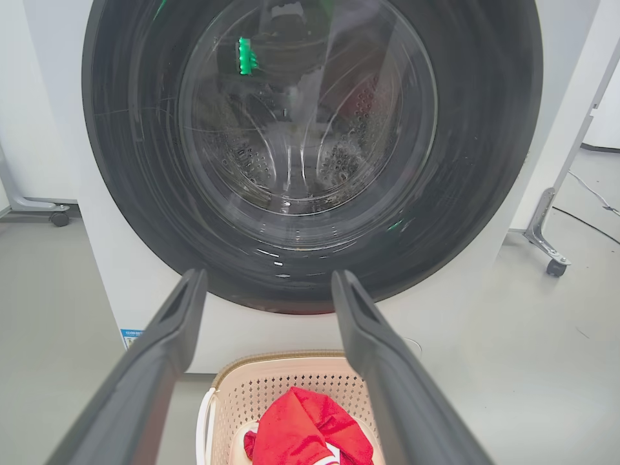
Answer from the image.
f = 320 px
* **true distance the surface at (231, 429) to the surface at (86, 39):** 0.51 meters
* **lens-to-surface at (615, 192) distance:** 1.84 meters
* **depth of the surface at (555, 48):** 0.33 meters
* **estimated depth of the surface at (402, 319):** 0.52 meters
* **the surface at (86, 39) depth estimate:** 0.27 meters
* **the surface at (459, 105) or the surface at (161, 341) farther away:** The surface at (459, 105)
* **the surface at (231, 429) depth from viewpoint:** 0.44 meters
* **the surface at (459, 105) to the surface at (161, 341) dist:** 0.37 meters
